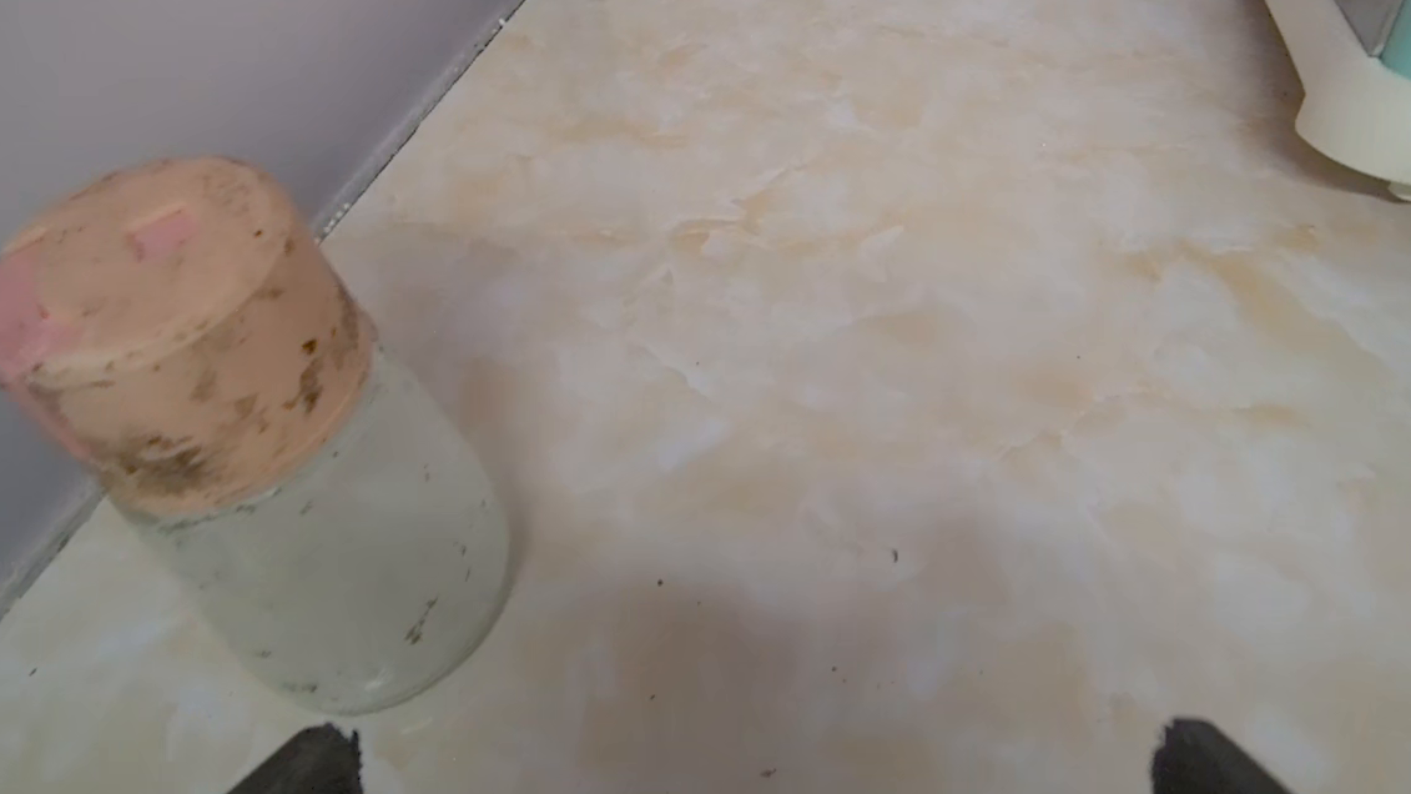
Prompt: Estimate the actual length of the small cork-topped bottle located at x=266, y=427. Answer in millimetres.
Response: 112 mm or so.

